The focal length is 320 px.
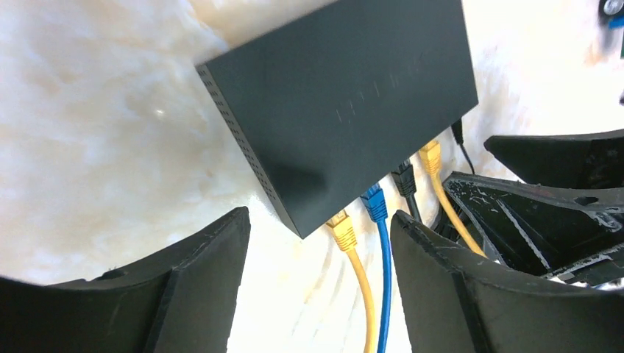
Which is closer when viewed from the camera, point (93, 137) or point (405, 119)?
point (93, 137)

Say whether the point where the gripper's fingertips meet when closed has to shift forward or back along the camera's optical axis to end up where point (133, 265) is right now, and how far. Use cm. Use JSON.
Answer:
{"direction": "back", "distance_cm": 6.6}

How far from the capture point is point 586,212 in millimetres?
159

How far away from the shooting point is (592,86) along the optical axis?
363 mm

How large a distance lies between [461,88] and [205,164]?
16.8 cm

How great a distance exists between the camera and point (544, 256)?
0.610ft

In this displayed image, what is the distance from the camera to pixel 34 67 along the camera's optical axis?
121 mm

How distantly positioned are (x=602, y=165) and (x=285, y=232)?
0.222 metres

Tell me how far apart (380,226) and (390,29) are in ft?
0.399

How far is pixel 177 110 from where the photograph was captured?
0.149 metres

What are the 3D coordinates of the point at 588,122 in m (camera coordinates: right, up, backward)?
(0.327, 0.065, -0.378)

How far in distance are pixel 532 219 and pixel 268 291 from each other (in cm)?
16.4

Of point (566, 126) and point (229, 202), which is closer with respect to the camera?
point (229, 202)

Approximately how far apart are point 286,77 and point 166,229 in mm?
96

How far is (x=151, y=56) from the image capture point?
0.456 feet

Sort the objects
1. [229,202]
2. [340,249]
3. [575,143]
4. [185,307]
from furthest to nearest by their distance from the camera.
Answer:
[575,143]
[340,249]
[229,202]
[185,307]

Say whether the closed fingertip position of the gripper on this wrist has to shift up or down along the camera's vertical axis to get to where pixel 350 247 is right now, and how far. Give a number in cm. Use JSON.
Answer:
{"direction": "down", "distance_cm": 2.5}

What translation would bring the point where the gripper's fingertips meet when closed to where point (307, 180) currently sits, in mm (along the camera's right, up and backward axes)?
(-5, 17, -15)

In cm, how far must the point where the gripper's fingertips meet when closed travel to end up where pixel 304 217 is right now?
2.0

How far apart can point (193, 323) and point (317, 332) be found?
0.162 m

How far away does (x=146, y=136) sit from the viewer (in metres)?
0.145

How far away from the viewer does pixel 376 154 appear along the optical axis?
184 millimetres

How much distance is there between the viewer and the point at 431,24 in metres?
0.183

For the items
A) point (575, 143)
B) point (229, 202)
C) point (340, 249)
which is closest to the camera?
point (229, 202)

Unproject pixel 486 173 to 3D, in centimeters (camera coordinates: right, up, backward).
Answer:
(15.5, 0.3, -29.1)

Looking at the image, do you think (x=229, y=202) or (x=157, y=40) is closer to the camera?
(x=157, y=40)

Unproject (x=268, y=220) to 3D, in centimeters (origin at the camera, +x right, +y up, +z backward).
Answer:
(-2.9, -2.6, -18.7)
